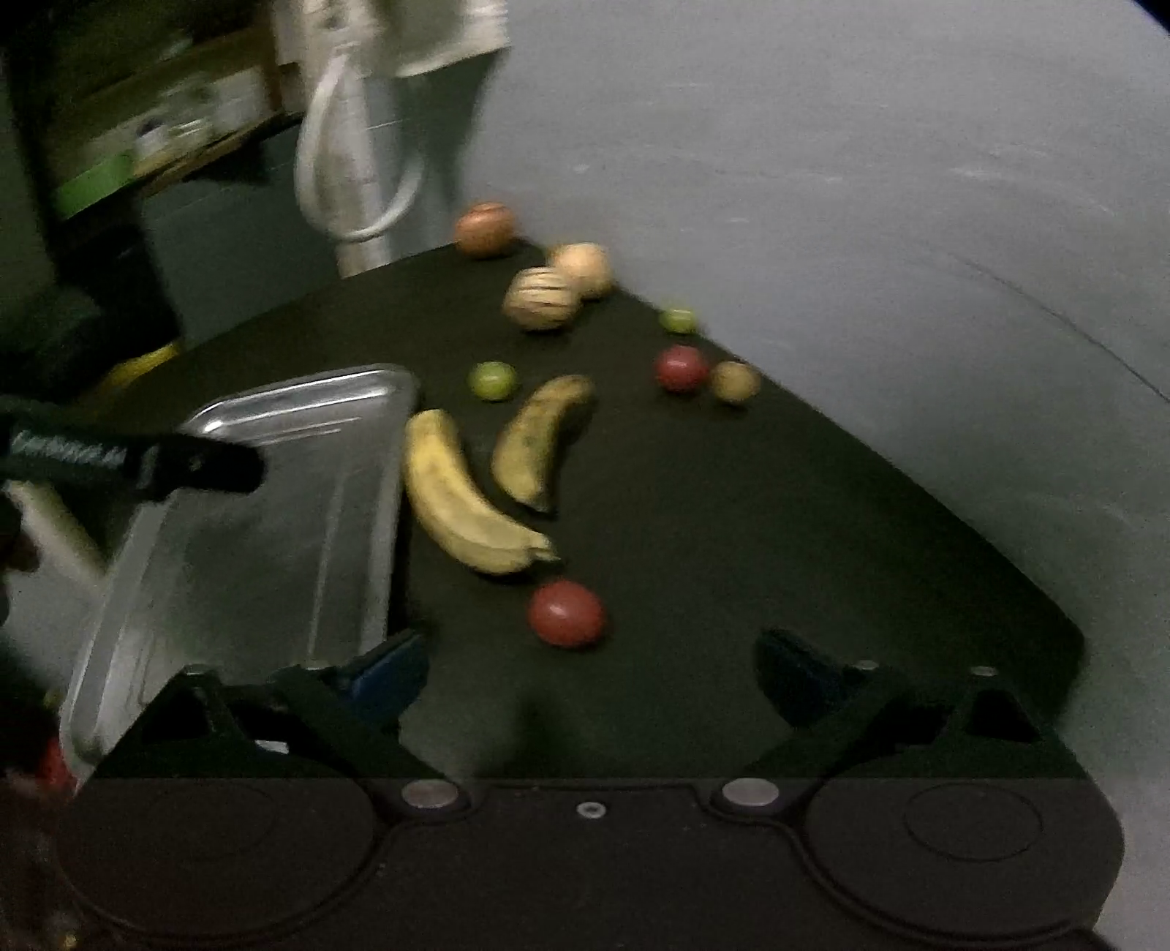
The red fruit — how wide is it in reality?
~1.3 inches
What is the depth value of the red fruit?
~8.8 inches
